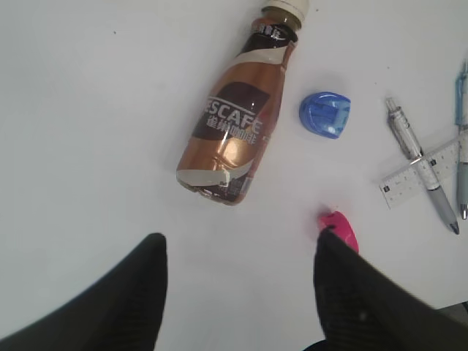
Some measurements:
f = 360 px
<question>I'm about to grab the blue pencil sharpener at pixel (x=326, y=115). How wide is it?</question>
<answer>4.2 centimetres.</answer>
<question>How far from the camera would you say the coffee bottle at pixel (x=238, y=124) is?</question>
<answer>25.2 centimetres.</answer>
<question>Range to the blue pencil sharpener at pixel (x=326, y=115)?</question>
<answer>30.2 centimetres.</answer>
